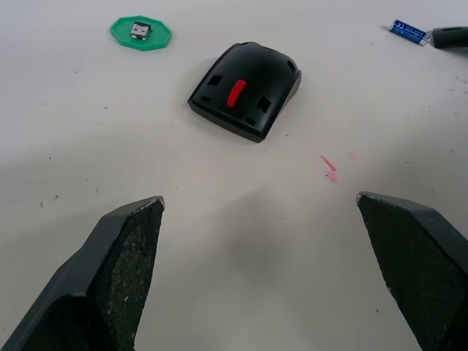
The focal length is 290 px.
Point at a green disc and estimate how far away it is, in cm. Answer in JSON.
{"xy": [158, 39], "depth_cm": 23.2}
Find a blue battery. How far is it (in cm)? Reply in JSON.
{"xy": [398, 27], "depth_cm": 33.4}
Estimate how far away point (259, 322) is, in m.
0.12
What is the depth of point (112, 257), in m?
0.06
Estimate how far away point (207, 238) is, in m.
0.14
